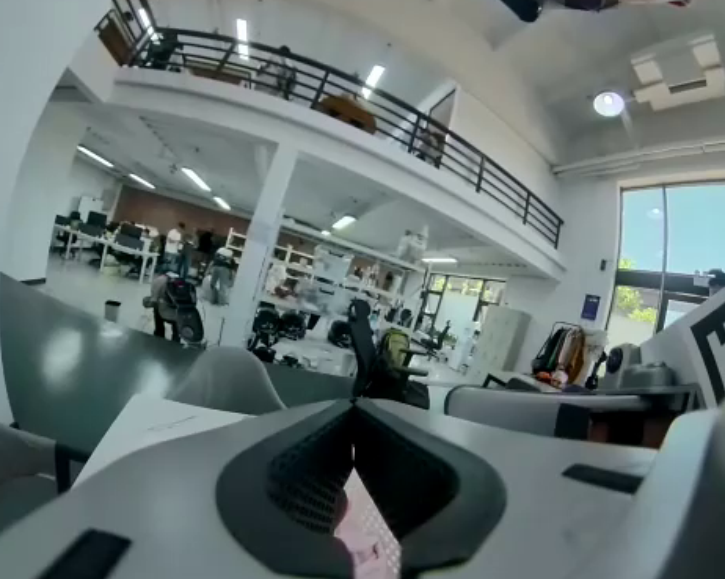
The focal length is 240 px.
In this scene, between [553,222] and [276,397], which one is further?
[553,222]

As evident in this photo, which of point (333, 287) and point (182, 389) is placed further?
point (333, 287)

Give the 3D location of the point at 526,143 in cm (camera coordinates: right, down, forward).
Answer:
(335.1, -291.6, 381.1)

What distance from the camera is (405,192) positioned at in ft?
8.971

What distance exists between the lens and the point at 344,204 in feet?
14.272

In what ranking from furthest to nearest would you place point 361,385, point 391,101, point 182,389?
point 391,101, point 361,385, point 182,389

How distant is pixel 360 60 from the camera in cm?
364.7

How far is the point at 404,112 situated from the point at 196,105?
107.76 inches

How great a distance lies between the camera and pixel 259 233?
2.256 metres

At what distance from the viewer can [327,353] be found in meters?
3.068

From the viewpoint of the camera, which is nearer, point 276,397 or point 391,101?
point 276,397

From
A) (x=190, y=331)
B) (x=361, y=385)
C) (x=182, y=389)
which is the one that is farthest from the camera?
(x=190, y=331)

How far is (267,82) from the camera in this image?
2278mm

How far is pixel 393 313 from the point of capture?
328.7 cm

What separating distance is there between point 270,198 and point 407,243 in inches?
69.15

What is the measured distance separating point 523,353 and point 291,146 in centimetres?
562.1

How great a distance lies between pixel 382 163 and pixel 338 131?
63.3cm

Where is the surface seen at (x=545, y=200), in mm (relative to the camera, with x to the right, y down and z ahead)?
(3815, -1821, 4085)

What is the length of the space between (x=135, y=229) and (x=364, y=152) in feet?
16.986

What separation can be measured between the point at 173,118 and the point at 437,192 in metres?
3.306

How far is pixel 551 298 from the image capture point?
4.256m

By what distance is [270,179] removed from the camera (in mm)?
2219

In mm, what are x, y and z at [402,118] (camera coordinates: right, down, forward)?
(559, -2300, 2753)
